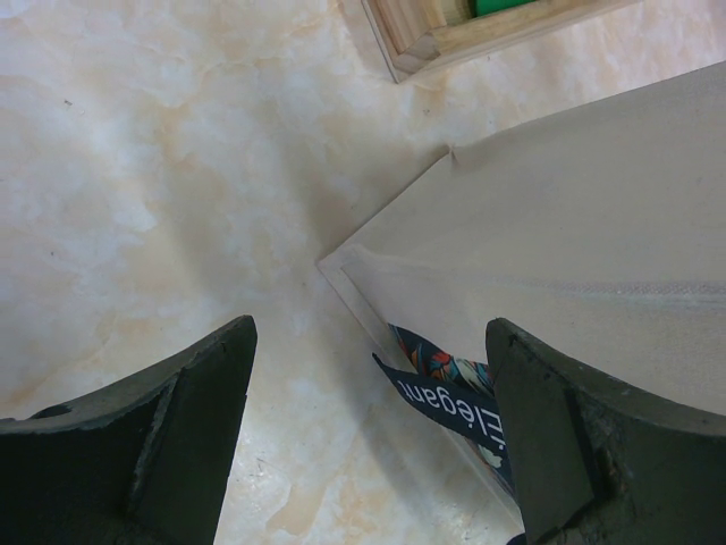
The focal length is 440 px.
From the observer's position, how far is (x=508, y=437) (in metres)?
0.125

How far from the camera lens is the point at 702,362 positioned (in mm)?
127

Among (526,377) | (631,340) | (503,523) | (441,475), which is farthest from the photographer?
(503,523)

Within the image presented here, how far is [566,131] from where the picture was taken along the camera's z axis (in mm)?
228

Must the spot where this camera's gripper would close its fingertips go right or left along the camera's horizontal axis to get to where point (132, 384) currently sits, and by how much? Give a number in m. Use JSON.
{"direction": "left", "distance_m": 0.050}

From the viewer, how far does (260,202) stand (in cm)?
27.5

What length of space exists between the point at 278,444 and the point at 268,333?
0.230ft

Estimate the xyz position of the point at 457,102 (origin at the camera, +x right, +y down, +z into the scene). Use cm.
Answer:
(7.1, -13.6, 35.4)

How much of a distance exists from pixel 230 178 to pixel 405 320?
13.5 cm

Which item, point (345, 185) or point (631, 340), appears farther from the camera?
point (345, 185)

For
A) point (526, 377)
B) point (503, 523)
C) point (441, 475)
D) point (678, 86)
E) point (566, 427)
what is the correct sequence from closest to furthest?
point (566, 427) → point (526, 377) → point (678, 86) → point (441, 475) → point (503, 523)

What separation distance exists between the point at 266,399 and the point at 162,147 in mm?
160

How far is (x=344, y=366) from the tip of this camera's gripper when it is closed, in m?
0.157

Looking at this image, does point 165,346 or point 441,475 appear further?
point 441,475

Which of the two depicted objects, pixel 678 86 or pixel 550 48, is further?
pixel 550 48

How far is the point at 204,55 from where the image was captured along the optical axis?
0.854 ft

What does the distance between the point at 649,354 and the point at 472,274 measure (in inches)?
2.89

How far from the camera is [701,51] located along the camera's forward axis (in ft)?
1.790

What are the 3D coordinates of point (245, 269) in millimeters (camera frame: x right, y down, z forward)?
(-75, -2, 269)

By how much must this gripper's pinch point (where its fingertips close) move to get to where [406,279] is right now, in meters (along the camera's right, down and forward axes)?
(0.019, -0.016, 0.087)

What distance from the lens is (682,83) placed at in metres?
0.184

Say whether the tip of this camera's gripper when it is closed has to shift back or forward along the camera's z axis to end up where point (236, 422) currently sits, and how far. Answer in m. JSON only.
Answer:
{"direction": "back", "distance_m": 0.020}

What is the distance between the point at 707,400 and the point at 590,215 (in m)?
0.075

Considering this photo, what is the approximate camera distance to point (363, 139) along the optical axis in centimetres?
31.1

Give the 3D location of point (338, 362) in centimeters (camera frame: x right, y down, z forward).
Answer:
(-2.0, 6.0, 29.8)

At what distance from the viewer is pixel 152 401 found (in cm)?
8.2

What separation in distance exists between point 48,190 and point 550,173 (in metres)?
0.250
